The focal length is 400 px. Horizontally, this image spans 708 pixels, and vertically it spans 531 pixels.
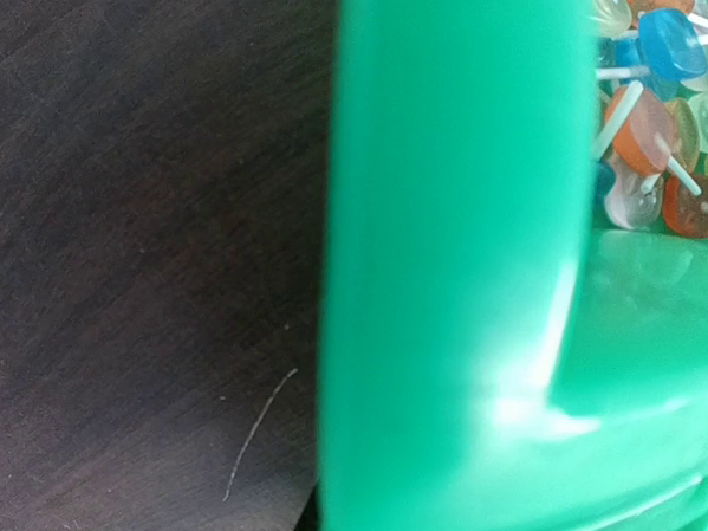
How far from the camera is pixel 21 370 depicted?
0.086 m

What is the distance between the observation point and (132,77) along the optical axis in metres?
0.076

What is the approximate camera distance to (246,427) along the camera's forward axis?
0.334 ft

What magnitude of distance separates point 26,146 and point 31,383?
0.222ft

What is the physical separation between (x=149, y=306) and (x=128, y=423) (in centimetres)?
3.8

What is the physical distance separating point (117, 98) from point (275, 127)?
0.039 metres

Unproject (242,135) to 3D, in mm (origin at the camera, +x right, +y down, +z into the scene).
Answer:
(-25, -29, 84)

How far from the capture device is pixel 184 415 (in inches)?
3.85

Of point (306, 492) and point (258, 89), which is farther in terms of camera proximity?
point (306, 492)

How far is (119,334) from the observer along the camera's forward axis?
0.090 m

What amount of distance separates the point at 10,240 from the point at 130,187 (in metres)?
0.041

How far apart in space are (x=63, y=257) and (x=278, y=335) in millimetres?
60

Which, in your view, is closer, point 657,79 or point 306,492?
point 657,79

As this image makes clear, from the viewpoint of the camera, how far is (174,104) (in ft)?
0.261

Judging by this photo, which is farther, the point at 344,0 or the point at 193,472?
the point at 193,472

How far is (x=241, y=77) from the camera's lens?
81 millimetres

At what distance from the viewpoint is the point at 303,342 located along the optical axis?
3.87 inches

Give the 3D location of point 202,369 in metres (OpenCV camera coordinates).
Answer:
(-0.039, 0.027, 0.096)

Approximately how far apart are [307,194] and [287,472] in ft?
0.265

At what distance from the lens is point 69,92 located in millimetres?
74

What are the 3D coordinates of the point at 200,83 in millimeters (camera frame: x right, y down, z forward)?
(-35, -41, 79)
